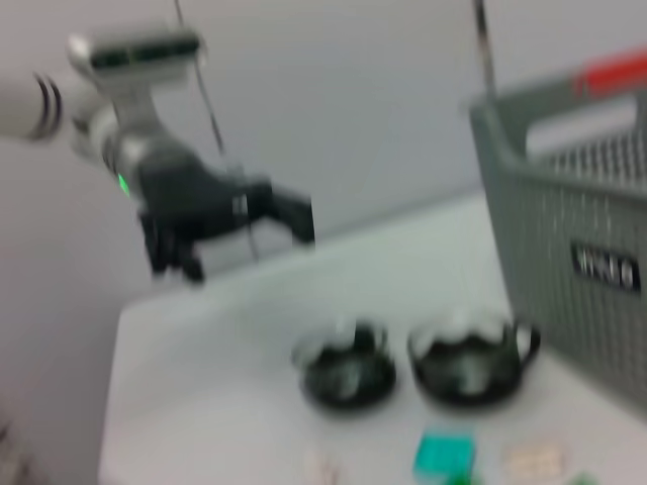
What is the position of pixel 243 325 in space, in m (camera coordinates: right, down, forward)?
(-0.094, 0.088, 0.662)

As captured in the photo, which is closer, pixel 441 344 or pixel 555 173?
pixel 555 173

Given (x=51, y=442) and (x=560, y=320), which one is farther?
(x=51, y=442)

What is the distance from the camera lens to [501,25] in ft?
2.773

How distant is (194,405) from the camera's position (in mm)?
531

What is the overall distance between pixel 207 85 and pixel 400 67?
0.270 m

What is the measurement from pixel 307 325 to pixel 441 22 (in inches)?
19.56

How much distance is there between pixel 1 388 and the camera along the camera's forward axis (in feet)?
2.881

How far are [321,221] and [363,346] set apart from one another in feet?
1.449

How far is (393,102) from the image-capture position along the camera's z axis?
879 mm

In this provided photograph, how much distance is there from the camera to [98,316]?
2.880 ft

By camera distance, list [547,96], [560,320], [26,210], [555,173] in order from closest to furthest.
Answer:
[555,173]
[560,320]
[547,96]
[26,210]

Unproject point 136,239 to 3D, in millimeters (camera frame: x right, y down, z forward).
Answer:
(-269, -6, 859)

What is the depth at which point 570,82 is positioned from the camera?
0.520 meters

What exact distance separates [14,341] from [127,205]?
0.248 meters

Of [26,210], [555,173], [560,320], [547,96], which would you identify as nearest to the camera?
[555,173]

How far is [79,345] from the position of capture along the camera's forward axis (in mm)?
884

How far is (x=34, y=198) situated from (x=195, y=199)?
0.494 metres

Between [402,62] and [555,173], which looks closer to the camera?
[555,173]

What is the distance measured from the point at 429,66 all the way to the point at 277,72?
0.217m

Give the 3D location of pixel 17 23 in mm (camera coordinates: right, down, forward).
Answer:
(-384, -272, 760)

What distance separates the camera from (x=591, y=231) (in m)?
0.357

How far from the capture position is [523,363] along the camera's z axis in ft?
1.458
